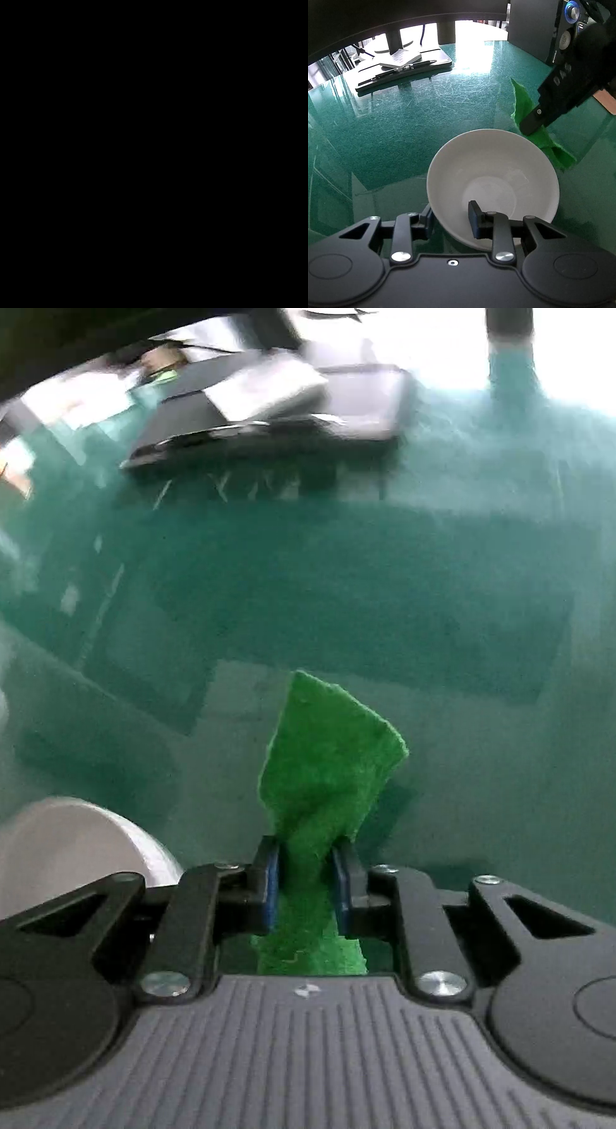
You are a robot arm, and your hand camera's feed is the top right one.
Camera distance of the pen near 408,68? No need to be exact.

33 cm

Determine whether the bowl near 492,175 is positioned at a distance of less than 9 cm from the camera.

no

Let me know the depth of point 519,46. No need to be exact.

47 cm

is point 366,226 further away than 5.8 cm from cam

yes

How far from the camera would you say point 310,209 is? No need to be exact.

16 cm

